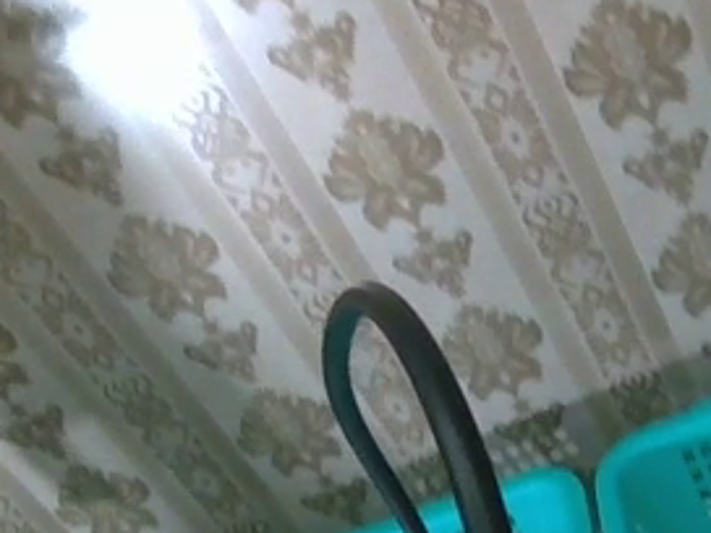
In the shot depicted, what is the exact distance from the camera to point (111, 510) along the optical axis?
2.316 feet

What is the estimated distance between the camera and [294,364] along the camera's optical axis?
0.632 meters

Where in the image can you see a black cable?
(440, 416)

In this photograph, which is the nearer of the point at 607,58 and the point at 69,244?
the point at 607,58

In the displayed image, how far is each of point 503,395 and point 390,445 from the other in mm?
82

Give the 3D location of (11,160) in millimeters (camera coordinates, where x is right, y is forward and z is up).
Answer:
(-179, 578, 55)

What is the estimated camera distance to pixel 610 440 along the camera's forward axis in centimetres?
64.3

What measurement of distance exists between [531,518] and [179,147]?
28.6 centimetres

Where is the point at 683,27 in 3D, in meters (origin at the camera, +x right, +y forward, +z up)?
(0.166, 0.504, 0.121)

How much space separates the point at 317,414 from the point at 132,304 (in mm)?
130

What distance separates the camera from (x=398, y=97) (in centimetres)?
53.9

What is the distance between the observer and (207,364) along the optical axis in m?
0.638

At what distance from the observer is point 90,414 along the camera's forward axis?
0.664 m

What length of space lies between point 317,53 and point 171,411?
25.4cm

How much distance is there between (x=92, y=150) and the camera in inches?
22.45

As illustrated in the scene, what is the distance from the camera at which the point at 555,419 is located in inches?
25.12

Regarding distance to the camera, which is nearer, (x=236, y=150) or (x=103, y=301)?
(x=236, y=150)

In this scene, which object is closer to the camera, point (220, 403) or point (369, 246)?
point (369, 246)
